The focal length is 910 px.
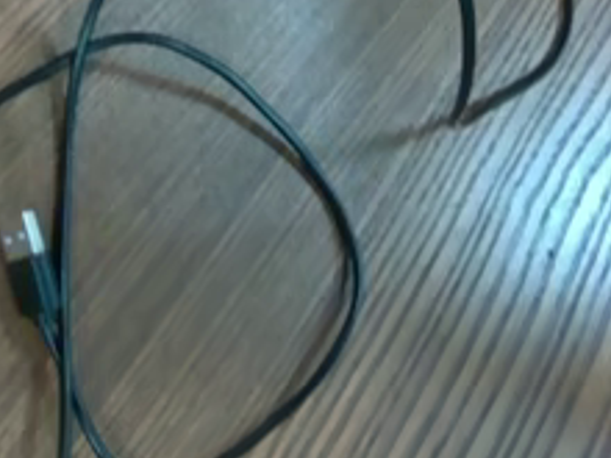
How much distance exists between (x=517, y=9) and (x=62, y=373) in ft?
0.734

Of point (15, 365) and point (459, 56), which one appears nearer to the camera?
point (15, 365)

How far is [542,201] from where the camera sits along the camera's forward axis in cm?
34.6

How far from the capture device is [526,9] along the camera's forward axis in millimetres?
359

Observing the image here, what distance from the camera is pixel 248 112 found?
0.295m

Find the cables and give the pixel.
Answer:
(348, 256)

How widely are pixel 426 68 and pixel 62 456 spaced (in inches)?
7.28

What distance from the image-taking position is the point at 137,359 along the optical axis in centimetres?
26.4

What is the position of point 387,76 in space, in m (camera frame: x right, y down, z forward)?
(0.028, -0.054, 0.323)

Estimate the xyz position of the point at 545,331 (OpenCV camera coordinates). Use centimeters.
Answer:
(8.4, 3.6, 33.6)

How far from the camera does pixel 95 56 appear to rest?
0.274 metres

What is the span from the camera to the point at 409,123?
324 millimetres

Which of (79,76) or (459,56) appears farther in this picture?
(459,56)

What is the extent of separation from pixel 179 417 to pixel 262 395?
0.092ft

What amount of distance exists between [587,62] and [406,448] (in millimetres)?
172

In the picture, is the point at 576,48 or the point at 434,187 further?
the point at 576,48

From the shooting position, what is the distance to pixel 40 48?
0.266 meters

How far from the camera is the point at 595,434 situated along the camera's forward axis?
0.339 metres
